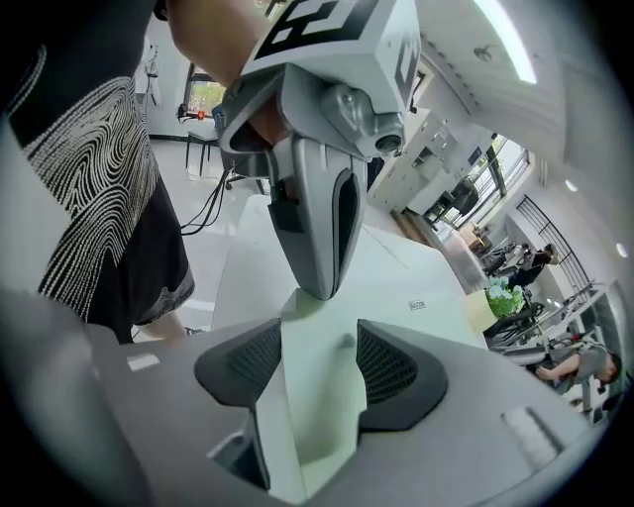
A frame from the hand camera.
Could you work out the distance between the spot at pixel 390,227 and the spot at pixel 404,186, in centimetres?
82 centimetres
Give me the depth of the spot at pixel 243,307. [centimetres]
14 centimetres
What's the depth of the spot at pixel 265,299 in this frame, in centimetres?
16 centimetres
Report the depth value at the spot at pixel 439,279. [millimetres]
365 millimetres
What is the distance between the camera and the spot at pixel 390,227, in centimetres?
241 centimetres
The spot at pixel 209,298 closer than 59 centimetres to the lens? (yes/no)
no
